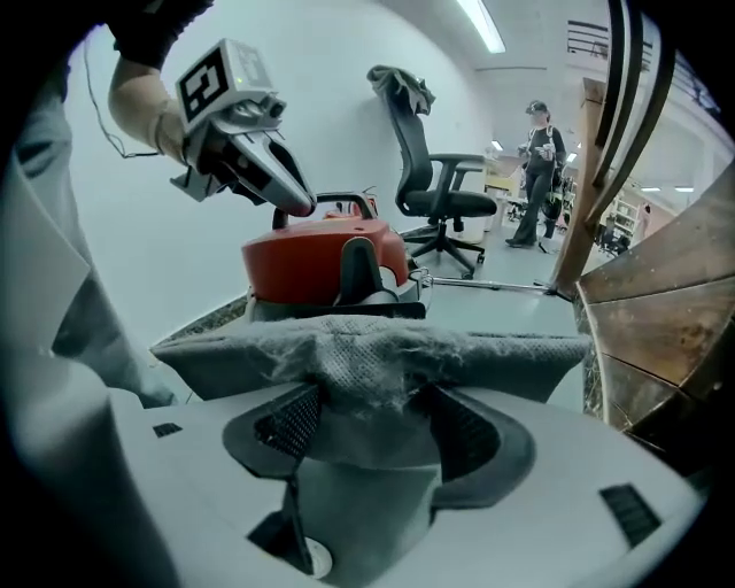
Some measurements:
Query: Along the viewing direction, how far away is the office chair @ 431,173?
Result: 108.5 cm.
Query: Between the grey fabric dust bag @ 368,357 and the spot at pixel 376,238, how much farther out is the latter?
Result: 7.3 cm.
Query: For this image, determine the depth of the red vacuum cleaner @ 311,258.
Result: 14.5 cm.
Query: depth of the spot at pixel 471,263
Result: 89.4 cm.
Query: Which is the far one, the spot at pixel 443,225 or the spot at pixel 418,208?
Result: The spot at pixel 443,225.
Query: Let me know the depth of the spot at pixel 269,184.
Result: 13.1 cm.
